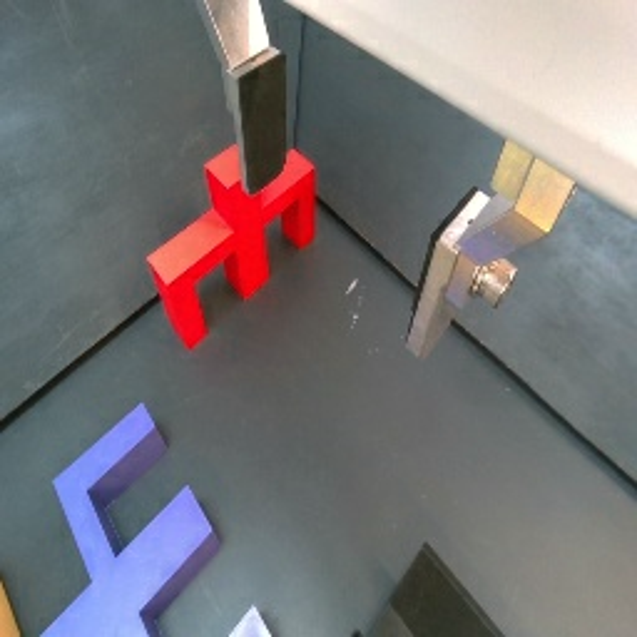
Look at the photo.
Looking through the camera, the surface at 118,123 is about 338 millimetres away.
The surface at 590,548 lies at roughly 270 millimetres from the camera.
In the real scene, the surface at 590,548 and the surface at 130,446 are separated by 326 millimetres, point to point.
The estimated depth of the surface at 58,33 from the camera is 310 millimetres.
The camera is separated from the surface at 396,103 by 379 millimetres.
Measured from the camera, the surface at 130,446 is 271 millimetres away.
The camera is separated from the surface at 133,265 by 349 millimetres.
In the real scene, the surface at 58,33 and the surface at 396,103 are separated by 295 millimetres, point to point.
